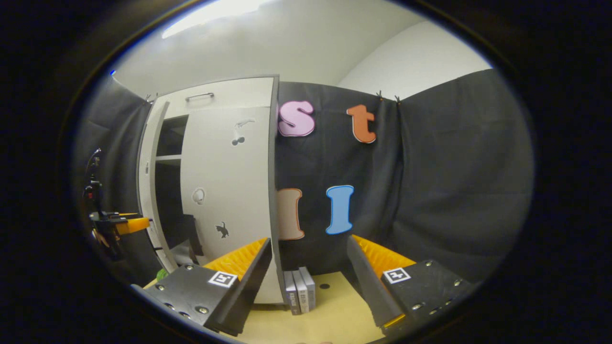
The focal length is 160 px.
Please compare the point at [256, 263] and the point at [220, 142] and say which is nearer to the camera.
Pretty sure it's the point at [256, 263].
Could you check if the cabinet near [224, 95] is closer to the camera than 100 cm? (Y/N)
Y
For this image, is the point at [320, 209] less than 60 cm away from the camera? (Y/N)
N
If I drew a straight line from the point at [256, 263] to the cabinet near [224, 95], how long would it be?
It comes to 53.5 cm.
